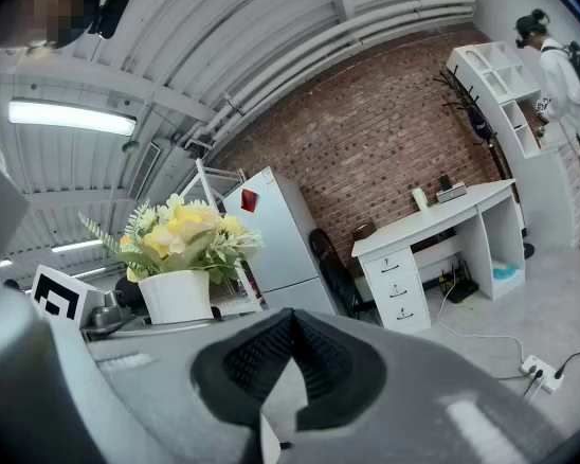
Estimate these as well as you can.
The depth of the spot at pixel [421, 281] is 123.2 cm.
As far as I can tell, the spot at pixel [429, 195] is 118.3 cm from the camera.
Checking the spot at pixel [363, 108] against the spot at pixel [166, 124], the one with less depth is the spot at pixel [363, 108].
